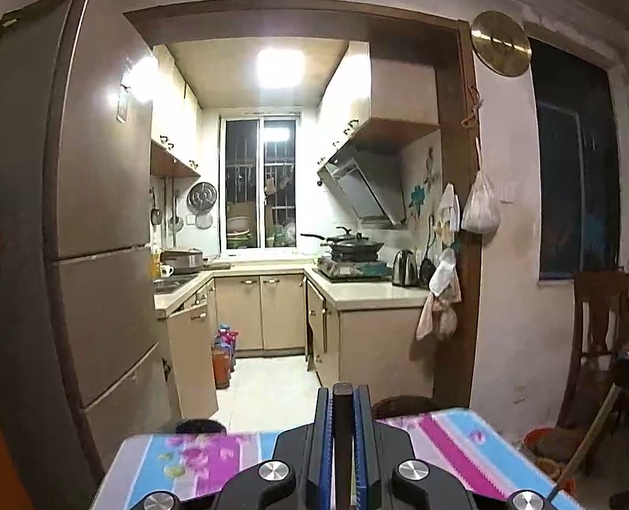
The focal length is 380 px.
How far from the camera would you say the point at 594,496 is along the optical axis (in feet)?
3.463

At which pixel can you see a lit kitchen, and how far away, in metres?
[275,225], 3.741 metres

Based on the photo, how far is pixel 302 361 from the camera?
3108 millimetres

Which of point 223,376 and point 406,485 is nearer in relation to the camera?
point 406,485

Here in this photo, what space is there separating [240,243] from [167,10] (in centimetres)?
258.5

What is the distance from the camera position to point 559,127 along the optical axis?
5.333 ft

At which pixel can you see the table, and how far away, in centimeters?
(463, 444), 62.4 centimeters

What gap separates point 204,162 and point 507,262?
2.878 m

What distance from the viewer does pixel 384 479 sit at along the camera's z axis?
75 millimetres

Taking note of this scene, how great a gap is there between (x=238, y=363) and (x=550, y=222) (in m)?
2.566

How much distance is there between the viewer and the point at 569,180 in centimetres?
165.1

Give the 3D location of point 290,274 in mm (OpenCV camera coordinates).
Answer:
(-202, 164, 3184)

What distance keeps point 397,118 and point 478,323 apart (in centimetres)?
103.5

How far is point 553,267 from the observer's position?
1.645 m

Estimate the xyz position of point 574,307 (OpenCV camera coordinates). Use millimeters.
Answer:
(1369, 241, 1624)

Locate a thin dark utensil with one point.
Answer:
[341, 493]

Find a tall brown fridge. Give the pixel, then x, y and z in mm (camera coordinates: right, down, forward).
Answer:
(97, 202), at (-561, -151, 851)

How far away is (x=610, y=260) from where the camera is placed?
5.872 feet

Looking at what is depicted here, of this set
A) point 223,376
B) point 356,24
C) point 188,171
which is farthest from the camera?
point 188,171

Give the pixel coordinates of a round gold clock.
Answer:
[501,44]

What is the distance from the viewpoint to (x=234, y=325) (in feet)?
10.402

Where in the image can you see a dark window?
[575,158]

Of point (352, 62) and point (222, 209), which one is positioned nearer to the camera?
point (352, 62)
